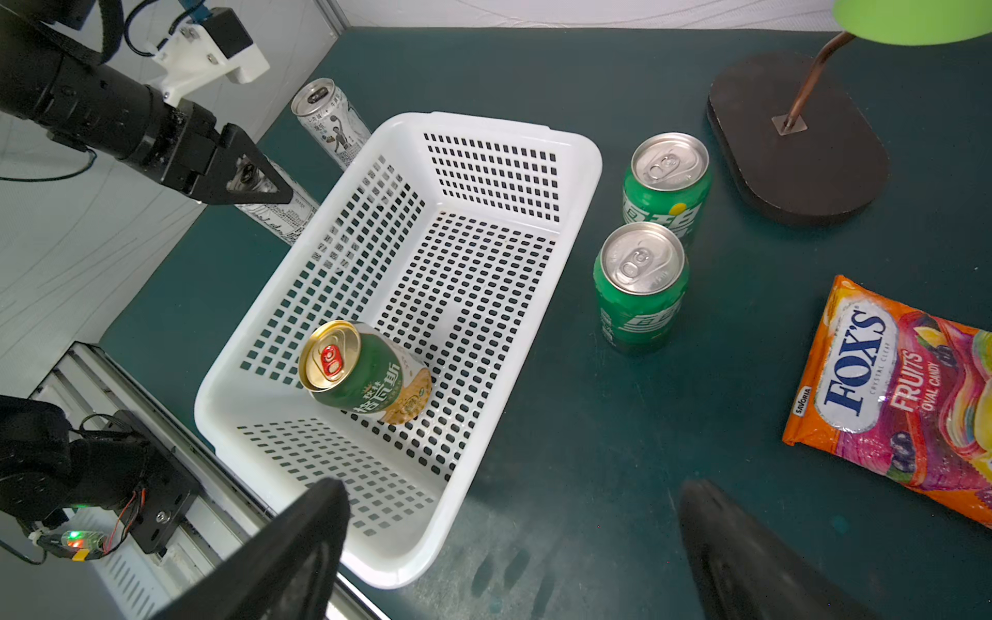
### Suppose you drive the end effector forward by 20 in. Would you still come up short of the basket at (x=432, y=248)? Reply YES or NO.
NO

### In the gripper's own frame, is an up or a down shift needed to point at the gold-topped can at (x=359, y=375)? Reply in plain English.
In the tool frame, the vertical direction toward the gold-topped can at (x=359, y=375) is down.

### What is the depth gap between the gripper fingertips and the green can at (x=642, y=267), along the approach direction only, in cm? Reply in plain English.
Ignoring sideways offset, the green can at (x=642, y=267) is ahead of the fingertips along the gripper's axis by 16.9 cm.

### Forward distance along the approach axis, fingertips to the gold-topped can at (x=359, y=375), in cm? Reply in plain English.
In the gripper's forward direction, the gap from the tips to the gold-topped can at (x=359, y=375) measures 15.2 cm.

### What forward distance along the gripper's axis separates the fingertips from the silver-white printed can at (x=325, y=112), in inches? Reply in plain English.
The forward offset of the silver-white printed can at (x=325, y=112) from the gripper's fingertips along the gripper's axis is 14.7 in.

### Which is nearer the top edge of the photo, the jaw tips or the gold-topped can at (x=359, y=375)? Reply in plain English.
The gold-topped can at (x=359, y=375) is closer to the top edge than the jaw tips.

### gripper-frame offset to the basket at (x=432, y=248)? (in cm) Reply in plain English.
The fingertips will meet the basket at (x=432, y=248) after a gripper-frame move of 9.6 cm to the left, 5.3 cm down and 36.7 cm forward.

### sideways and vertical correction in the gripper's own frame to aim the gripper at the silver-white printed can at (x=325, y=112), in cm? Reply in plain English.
The sideways and vertical offset from the gripper's axis to the silver-white printed can at (x=325, y=112) is 20.4 cm to the left and 9.3 cm up.

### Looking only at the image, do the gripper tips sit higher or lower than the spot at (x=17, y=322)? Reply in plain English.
The gripper tips are lower in the image.

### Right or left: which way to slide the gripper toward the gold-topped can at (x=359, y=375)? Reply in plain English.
Compared with the jaws, the gold-topped can at (x=359, y=375) is off to the left.

